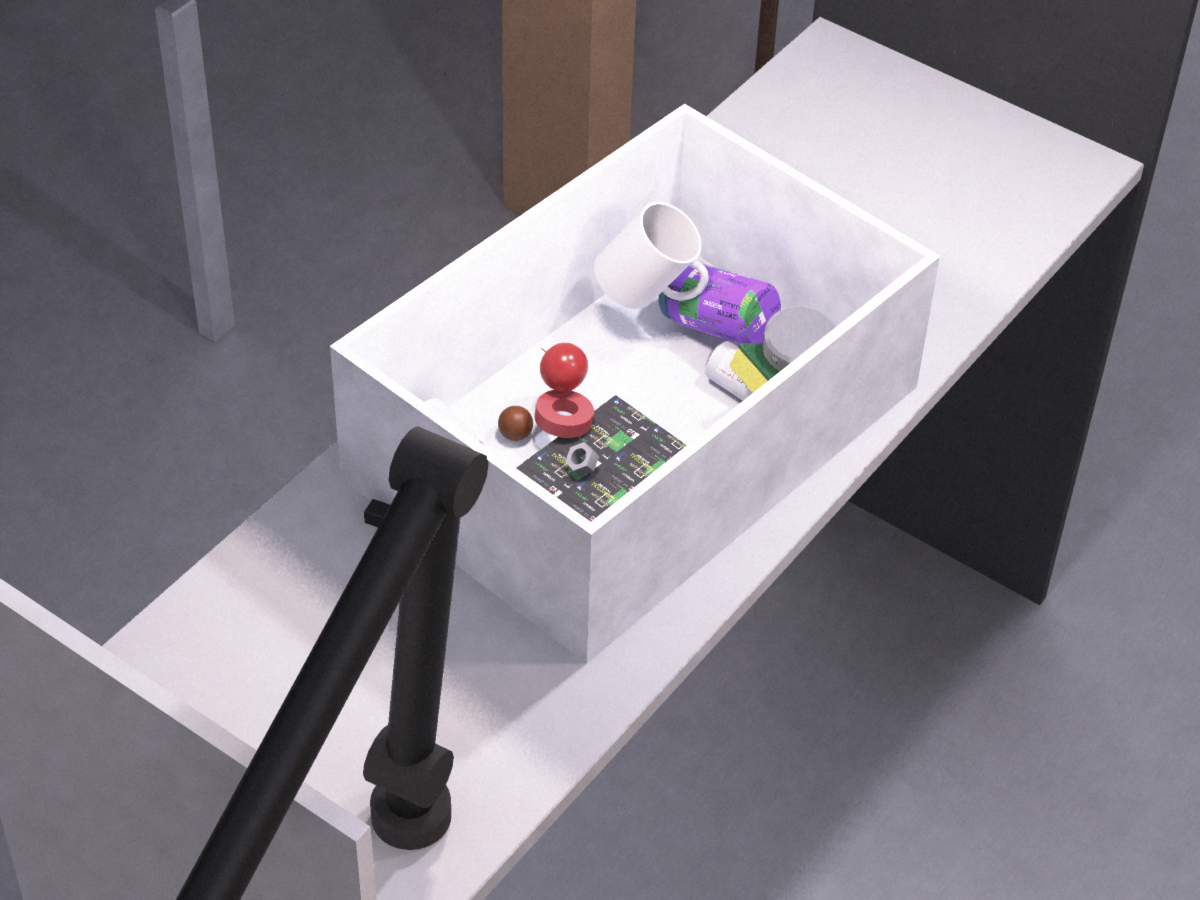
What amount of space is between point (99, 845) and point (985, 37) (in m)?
1.646

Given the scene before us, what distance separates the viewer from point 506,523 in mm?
2617

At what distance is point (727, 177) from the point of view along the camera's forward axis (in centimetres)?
298.7

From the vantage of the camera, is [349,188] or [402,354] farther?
[349,188]

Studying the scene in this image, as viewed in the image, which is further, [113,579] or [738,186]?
[113,579]

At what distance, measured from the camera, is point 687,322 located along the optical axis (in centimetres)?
297.1

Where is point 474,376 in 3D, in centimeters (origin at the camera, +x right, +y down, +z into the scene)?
(-15.3, -9.0, 292.7)

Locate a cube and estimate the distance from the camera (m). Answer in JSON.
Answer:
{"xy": [375, 512], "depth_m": 2.776}

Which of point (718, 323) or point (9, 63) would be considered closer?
point (718, 323)

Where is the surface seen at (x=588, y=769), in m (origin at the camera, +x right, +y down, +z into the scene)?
(-0.012, 0.343, 2.567)

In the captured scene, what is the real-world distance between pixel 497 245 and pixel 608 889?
1180 millimetres

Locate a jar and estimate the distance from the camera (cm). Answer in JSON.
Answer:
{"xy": [723, 305], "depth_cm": 291.3}

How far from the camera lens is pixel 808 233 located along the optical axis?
2.935 meters

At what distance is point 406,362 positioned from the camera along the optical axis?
2.795 metres

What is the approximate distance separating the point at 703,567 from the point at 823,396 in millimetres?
241

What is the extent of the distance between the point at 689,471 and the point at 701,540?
145 mm

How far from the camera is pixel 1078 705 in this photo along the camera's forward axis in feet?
12.542

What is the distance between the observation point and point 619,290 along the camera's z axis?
114.63 inches

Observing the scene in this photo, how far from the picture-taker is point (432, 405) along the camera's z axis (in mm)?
2822
